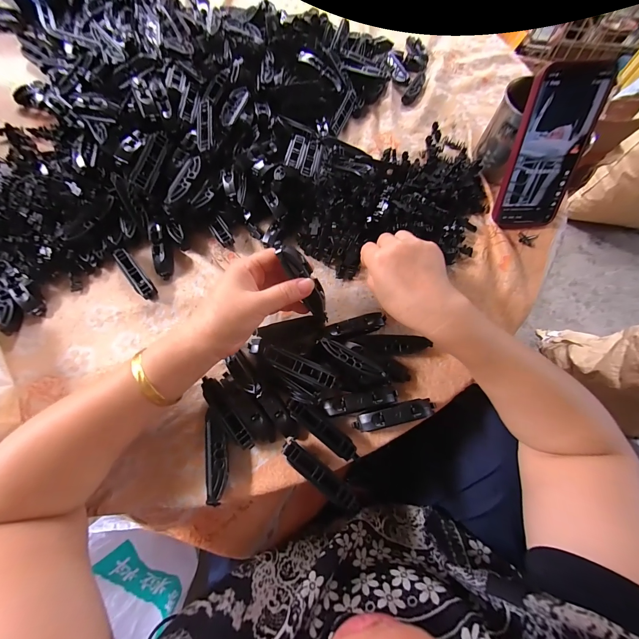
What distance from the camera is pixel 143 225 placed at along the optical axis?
0.345 meters

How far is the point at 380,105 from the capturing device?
443mm

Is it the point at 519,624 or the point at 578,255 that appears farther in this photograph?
the point at 578,255

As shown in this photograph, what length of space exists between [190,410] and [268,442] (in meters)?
0.087

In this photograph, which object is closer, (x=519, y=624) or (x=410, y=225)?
(x=519, y=624)

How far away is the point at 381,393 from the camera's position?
27.5 centimetres

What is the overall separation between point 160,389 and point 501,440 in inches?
13.57

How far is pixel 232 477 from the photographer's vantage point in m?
0.263

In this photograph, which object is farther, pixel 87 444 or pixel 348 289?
pixel 348 289

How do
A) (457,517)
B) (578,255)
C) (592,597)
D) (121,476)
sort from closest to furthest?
1. (592,597)
2. (121,476)
3. (457,517)
4. (578,255)

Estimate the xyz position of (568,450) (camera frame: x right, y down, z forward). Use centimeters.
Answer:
(21.8, 11.5, 24.5)

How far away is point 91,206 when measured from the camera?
0.325 metres

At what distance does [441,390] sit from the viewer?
0.294m

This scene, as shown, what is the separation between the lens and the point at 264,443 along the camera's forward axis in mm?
272

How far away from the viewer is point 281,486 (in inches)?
10.32

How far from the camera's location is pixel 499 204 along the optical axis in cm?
34.8

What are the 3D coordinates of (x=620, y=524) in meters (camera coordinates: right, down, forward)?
(0.231, 0.157, 0.215)

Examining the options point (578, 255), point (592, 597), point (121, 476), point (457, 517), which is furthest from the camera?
point (578, 255)

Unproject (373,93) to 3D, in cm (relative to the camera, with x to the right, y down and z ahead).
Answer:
(8.5, -35.6, 43.9)

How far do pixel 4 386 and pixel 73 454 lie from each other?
0.131 metres

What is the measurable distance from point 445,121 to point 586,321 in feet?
3.084

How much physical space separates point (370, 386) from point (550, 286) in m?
1.140

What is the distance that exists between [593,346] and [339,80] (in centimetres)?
100.0
